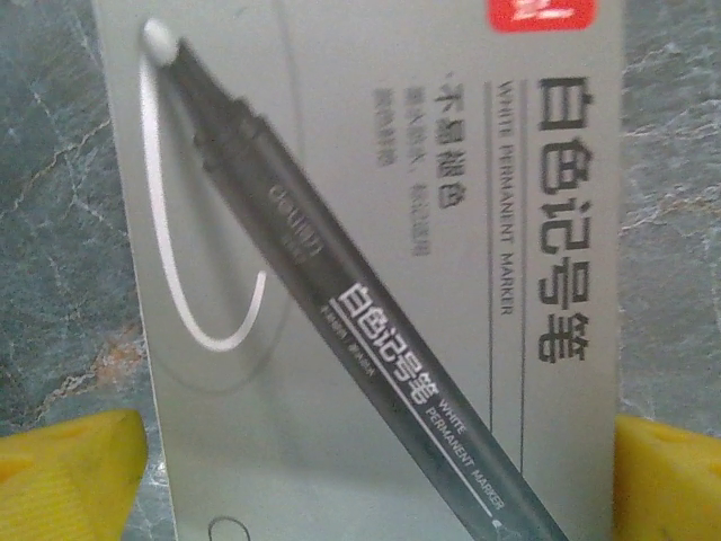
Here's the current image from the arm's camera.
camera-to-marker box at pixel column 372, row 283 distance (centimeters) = 7.1
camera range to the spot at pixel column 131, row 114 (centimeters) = 7.1
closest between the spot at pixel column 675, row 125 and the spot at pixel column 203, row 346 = spot at pixel column 203, row 346
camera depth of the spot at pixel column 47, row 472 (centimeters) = 6.7
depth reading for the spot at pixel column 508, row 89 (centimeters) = 6.4
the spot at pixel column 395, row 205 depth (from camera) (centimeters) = 6.8
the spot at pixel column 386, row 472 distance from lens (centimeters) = 7.9
